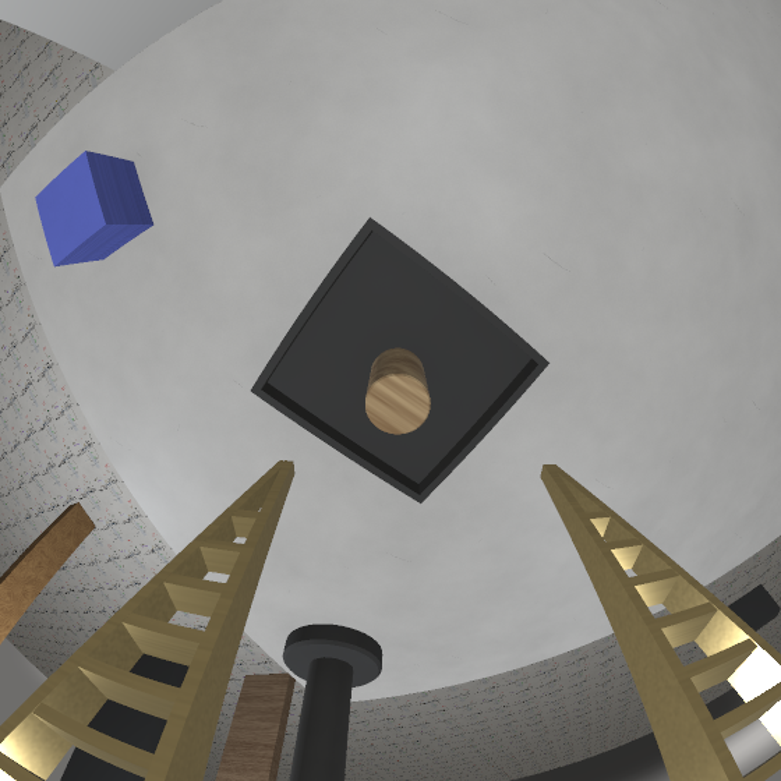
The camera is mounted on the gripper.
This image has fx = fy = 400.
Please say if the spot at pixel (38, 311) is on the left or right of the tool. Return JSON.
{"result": "left"}
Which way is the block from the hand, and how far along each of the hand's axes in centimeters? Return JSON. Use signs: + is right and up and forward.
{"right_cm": -15.5, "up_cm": 9.3, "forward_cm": 7.0}
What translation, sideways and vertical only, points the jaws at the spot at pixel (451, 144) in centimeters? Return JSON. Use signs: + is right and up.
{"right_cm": 2.2, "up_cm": 11.5}
